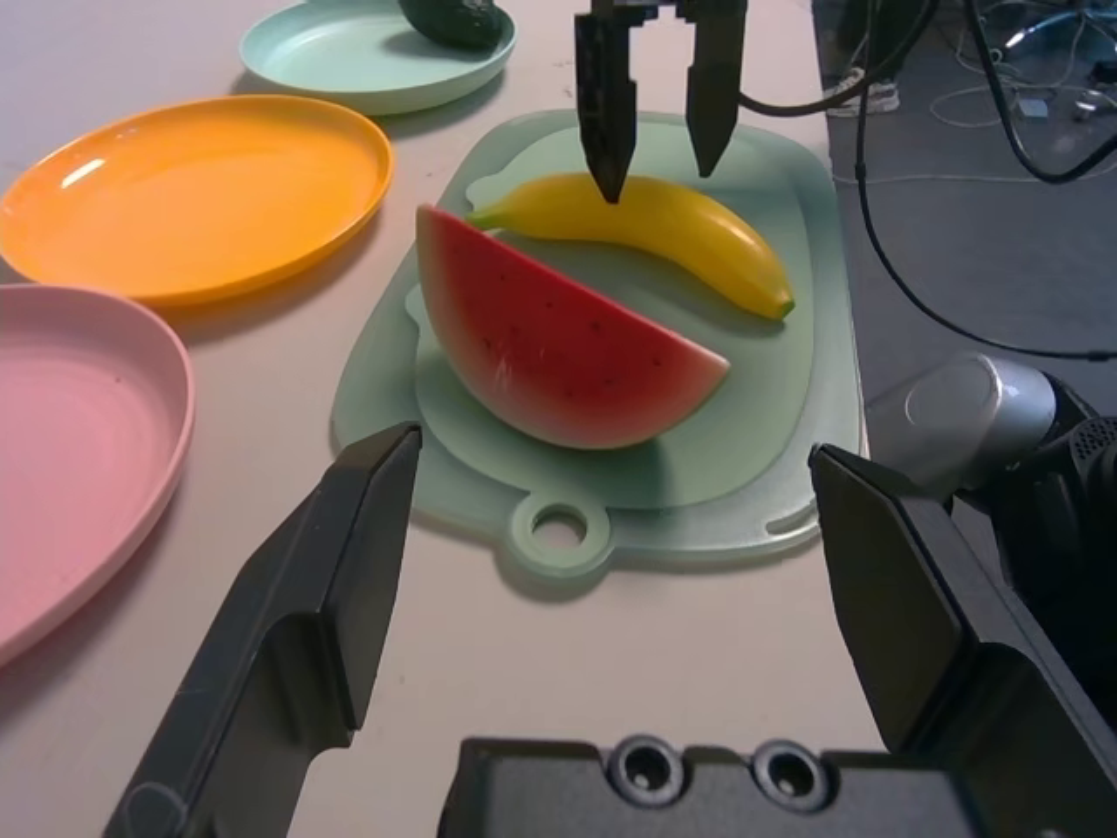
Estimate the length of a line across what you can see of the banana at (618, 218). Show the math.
True size ≈ 13.7 cm
Endpoints: (518, 187), (784, 271)
Size in the image = √((784 - 518)² + (271 - 187)²) = 279 px
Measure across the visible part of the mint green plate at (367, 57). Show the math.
True size ≈ 18.3 cm
Endpoints: (241, 57), (508, 57)
Size in the image = 508 - 241 = 267 px
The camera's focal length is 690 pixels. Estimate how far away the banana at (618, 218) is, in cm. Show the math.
Depth = focal length · true size / size in the image = 690 · 13.7 / 279 = 33.9 cm
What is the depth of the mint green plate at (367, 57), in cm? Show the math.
Depth = focal length · true size / size in the image = 690 · 18.3 / 267 = 47.3 cm
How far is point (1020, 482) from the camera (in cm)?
35.9
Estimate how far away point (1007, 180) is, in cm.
189.7
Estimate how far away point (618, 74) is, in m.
0.284
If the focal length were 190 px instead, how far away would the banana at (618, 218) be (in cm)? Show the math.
Depth = focal length · true size / size in the image = 190 · 13.7 / 279 = 9.3 cm
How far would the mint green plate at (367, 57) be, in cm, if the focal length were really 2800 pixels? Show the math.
Depth = focal length · true size / size in the image = 2800 · 18.3 / 267 = 191.9 cm
